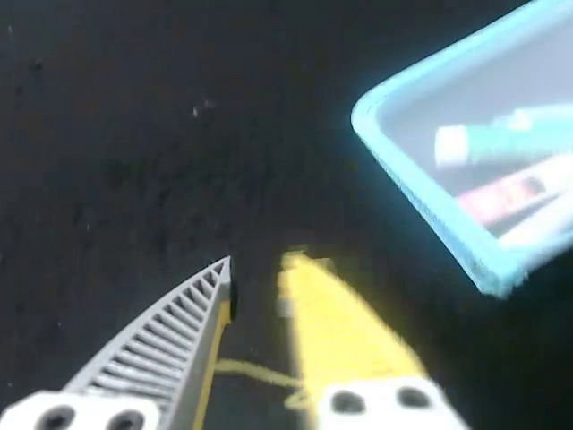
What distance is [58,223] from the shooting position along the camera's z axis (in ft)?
0.879

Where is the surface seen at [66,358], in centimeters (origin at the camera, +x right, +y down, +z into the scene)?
(-10.8, 7.6, 20.9)

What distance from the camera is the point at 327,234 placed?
214mm

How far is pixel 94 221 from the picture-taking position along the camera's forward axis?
261 mm

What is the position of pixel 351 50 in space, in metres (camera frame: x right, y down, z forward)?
(0.054, -0.116, 0.296)

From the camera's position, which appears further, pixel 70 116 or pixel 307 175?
pixel 70 116

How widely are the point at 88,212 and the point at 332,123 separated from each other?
0.169 m

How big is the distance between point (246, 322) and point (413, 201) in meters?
0.105

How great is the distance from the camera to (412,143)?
234mm

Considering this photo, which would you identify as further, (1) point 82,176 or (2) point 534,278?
(1) point 82,176

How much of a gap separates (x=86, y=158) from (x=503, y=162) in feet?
0.891

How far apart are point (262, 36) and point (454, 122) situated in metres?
0.176

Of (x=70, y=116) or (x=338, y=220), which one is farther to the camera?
(x=70, y=116)

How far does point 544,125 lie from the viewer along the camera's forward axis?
0.723 ft

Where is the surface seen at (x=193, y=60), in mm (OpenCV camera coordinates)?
(-69, -124, 338)

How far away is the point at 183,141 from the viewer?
284 mm

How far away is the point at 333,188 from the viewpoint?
0.230 metres

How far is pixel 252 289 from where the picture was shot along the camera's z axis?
0.676ft

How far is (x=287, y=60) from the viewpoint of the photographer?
30.8cm

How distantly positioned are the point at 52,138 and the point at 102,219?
11.1 centimetres
